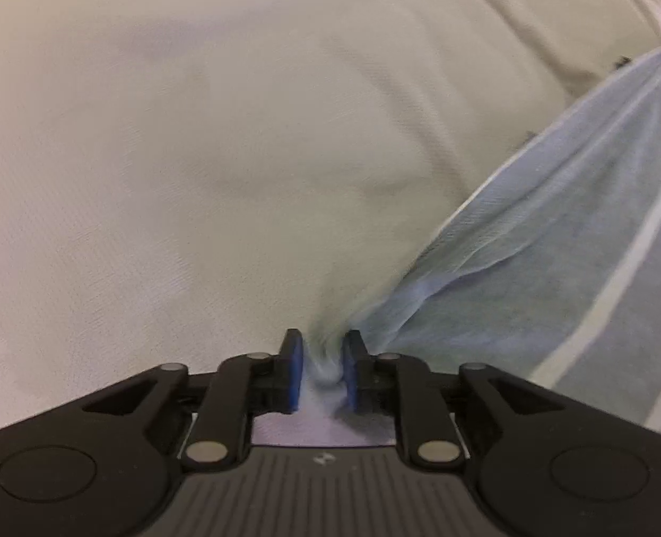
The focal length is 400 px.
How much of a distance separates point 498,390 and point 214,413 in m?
0.065

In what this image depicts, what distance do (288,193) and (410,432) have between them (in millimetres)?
140

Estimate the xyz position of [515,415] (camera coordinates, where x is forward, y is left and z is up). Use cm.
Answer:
(6.9, -3.7, -3.0)

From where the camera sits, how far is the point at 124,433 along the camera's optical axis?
0.062 m

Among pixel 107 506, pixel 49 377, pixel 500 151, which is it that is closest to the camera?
pixel 107 506

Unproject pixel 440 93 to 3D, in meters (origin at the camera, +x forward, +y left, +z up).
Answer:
(0.208, -0.064, 0.101)

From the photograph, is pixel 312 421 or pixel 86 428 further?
pixel 312 421

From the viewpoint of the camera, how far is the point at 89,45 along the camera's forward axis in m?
0.199

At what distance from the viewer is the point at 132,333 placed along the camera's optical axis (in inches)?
6.52

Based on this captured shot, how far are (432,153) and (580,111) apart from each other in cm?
9.8

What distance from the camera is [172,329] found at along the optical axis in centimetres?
16.8

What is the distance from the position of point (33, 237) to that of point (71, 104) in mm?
86

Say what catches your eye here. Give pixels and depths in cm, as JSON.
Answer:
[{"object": "striped blue garment", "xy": [570, 244], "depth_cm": 18.4}]

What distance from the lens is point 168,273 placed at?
17.4 cm

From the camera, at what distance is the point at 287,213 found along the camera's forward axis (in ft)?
0.605

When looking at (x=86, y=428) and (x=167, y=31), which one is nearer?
(x=86, y=428)

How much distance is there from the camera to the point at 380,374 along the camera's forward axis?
105 millimetres

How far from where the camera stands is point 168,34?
205 mm
